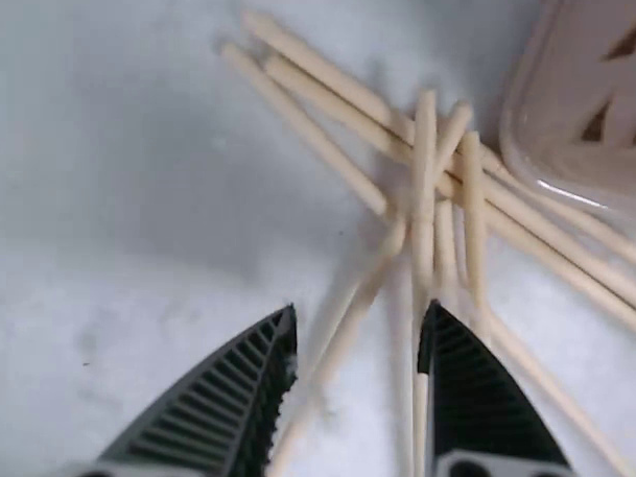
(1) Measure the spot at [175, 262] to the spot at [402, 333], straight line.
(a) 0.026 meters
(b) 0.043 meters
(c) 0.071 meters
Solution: c
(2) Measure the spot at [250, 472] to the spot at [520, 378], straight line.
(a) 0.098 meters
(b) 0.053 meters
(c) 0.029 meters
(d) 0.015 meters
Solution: a
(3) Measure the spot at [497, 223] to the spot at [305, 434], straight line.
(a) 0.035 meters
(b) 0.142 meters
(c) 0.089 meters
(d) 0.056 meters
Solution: c
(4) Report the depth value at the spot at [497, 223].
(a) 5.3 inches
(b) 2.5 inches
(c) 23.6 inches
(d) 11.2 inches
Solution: a
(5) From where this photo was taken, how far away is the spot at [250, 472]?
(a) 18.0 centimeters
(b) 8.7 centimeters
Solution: b
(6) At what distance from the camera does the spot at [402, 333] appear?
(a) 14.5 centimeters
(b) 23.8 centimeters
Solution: a
